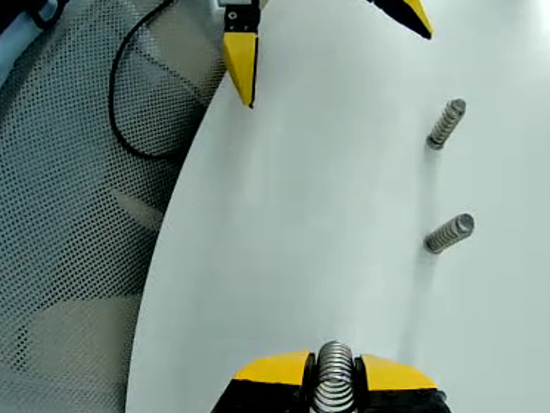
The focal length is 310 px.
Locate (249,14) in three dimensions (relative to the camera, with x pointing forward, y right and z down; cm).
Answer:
(17.9, -2.1, -12.7)

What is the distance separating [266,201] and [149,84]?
15.9 cm

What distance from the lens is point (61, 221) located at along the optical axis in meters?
0.212

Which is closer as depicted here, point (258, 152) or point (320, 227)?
point (320, 227)

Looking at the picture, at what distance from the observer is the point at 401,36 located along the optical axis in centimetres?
29.3

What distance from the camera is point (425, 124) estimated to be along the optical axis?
251mm

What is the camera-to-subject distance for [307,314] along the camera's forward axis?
0.695 feet

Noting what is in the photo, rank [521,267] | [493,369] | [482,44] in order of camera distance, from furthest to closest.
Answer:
[482,44] > [521,267] > [493,369]

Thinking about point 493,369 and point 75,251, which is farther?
point 75,251

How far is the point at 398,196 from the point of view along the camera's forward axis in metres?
0.232

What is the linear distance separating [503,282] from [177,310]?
0.259m

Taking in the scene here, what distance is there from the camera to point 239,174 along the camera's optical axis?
254 mm

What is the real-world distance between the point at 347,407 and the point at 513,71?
0.388 meters

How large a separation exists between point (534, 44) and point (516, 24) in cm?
4.5

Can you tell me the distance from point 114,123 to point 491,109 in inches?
14.16

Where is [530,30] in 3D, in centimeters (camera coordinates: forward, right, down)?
(29.2, 36.4, -26.9)

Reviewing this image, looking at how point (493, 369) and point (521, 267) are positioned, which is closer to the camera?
point (493, 369)

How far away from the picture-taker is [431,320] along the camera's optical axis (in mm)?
198

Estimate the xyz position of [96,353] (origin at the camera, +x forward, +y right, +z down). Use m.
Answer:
(0.199, -0.146, 0.113)

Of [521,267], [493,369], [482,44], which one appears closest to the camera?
[493,369]

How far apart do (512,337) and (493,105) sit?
0.228m

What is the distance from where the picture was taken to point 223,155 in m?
0.262

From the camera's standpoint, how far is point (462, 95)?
0.259 meters
